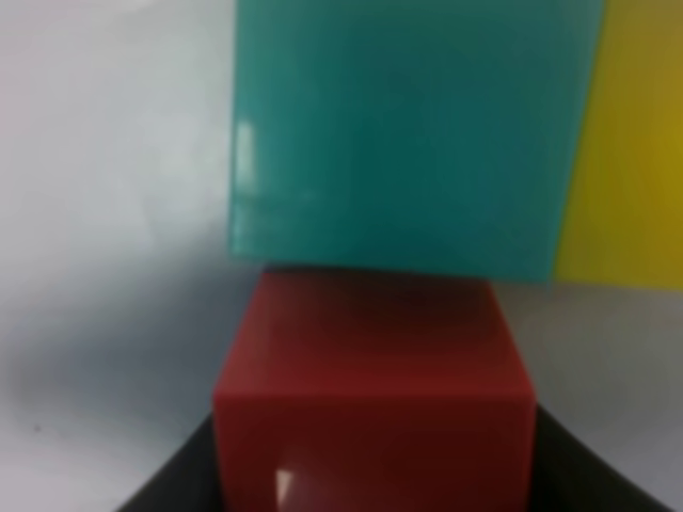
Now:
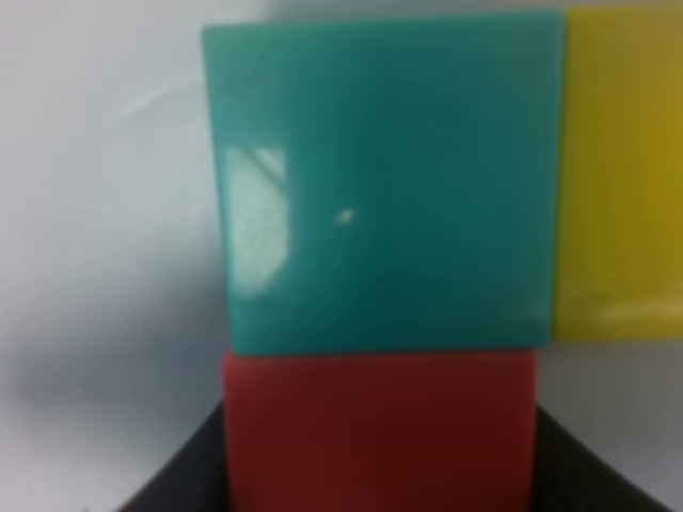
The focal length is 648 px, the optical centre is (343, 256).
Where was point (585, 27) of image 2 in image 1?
out of view
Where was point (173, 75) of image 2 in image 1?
out of view
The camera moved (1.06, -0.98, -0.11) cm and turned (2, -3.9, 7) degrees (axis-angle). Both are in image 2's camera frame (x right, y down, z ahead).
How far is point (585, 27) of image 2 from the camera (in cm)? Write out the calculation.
Match in image 1: out of view, so can't triangulate
Depth by eye ≈ 9.0 cm
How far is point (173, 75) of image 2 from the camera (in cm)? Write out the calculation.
Match in image 1: out of view, so can't triangulate
Depth by eye ≈ 10.7 cm
